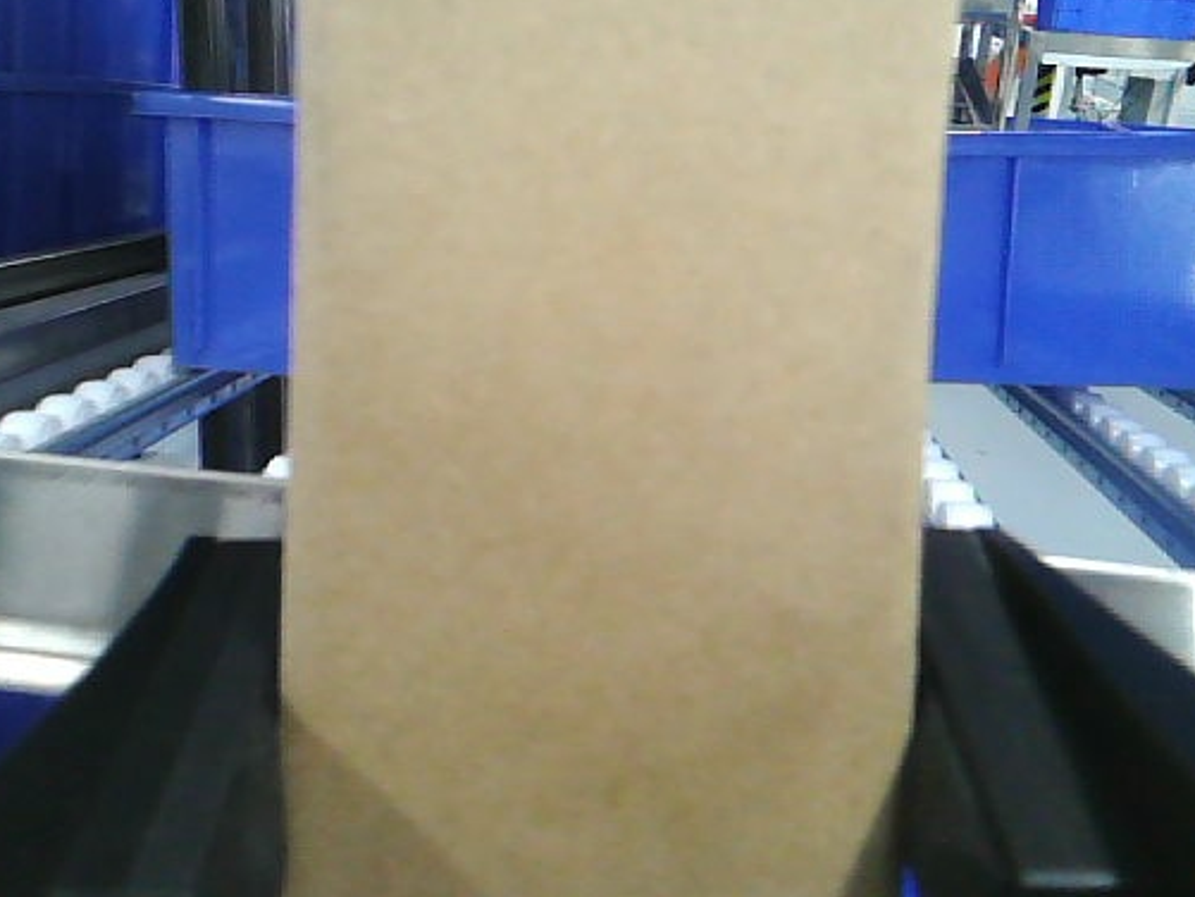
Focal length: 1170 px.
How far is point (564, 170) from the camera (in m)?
0.082
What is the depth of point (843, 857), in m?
0.087
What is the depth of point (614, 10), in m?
0.081
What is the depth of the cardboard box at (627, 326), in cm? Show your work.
Physical size ≈ 4.6 cm
Edge pixels: (297, 323), (932, 330)
Size in the image = √((932 − 297)² + (330 − 323)²) = 635 px
Depth = focal length × physical size / size in the image = 1170 × 4.6 / 635 = 8.5 cm
